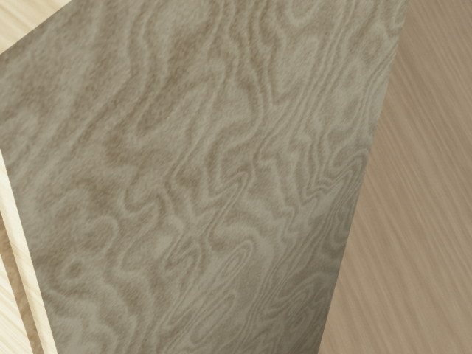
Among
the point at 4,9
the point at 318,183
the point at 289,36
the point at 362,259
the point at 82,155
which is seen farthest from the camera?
the point at 362,259

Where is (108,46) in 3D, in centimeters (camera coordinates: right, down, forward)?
(-2.7, -2.8, 22.5)

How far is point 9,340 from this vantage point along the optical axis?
1.071 ft

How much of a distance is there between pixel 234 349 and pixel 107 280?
17.5 cm

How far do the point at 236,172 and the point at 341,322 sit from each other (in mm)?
568

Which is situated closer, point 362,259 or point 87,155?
point 87,155

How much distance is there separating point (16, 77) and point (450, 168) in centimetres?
79.6

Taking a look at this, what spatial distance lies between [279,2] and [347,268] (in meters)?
0.645

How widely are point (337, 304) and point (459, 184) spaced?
0.548ft

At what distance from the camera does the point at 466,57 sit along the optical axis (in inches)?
40.66

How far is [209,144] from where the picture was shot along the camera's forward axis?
0.302m

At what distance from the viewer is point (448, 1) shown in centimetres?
107.1

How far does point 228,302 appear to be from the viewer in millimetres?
415

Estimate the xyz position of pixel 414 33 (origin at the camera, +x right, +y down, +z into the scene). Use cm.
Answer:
(17.5, -14.1, 104.7)

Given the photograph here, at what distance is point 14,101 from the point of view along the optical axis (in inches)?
8.24

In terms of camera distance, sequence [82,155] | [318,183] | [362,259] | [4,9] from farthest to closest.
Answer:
[362,259] > [318,183] > [82,155] > [4,9]

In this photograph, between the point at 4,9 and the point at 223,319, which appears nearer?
the point at 4,9

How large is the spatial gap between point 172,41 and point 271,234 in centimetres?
17.0

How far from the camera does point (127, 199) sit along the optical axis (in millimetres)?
280

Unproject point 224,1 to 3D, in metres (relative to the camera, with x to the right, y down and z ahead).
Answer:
(-0.003, -0.042, 0.255)

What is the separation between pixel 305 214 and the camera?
1.394ft

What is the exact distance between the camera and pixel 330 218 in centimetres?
46.0
